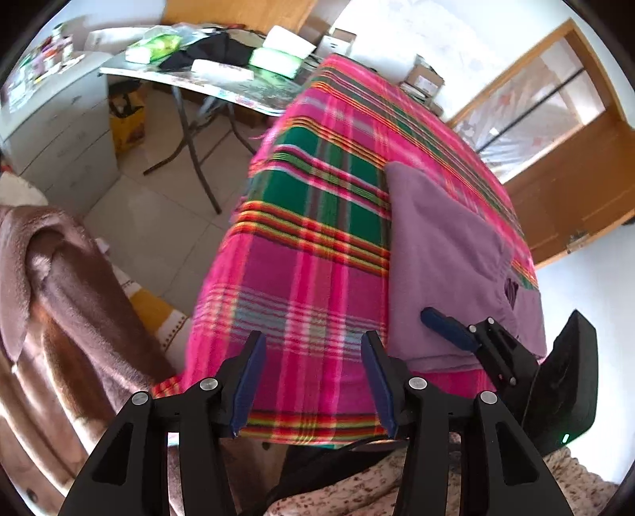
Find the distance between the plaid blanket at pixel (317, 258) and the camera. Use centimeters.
18.0 cm
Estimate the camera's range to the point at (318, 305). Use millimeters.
167 mm
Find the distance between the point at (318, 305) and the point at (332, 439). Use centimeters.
9.5 cm
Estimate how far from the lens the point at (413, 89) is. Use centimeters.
99.9 cm
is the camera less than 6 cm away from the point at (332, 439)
no
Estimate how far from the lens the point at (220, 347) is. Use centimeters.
12.9 cm
